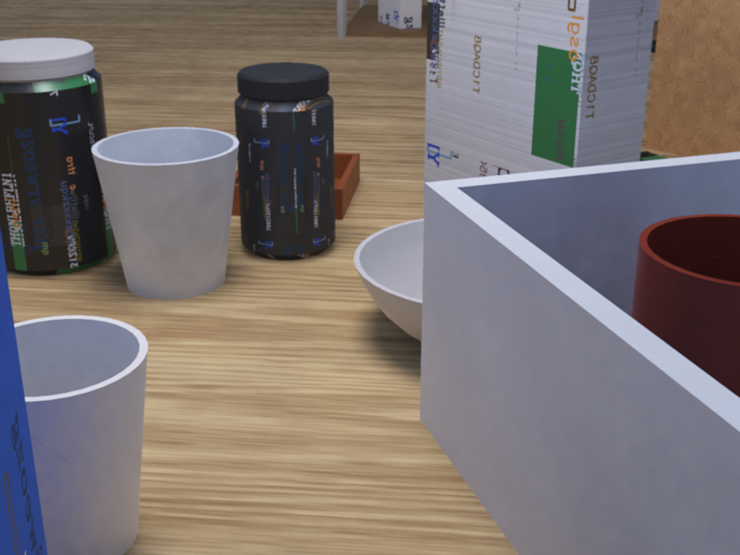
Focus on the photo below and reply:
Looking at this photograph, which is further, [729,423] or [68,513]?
[68,513]

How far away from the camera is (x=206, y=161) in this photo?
0.602m

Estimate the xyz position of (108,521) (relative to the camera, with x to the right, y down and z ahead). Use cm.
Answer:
(-9.9, 9.2, 39.1)

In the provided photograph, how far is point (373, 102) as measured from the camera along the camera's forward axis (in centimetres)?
114.3

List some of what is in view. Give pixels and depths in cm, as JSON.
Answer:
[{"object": "cup", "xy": [170, 207], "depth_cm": 60.5}]

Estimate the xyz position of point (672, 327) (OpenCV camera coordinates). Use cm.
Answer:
(11.2, 1.8, 38.1)

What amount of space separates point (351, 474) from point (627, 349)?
0.185 m

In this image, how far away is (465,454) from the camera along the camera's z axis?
0.449 metres

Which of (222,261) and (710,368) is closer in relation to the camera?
(710,368)

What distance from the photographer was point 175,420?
1.647 ft

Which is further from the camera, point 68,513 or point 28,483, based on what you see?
point 68,513

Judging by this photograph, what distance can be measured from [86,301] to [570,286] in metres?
0.376

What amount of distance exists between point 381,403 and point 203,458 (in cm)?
9.6

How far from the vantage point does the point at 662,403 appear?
0.962ft

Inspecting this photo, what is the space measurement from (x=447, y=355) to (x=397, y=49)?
1.056 m

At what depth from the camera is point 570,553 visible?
36.1 cm

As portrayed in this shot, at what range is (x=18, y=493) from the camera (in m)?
0.284

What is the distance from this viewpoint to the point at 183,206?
0.607 metres
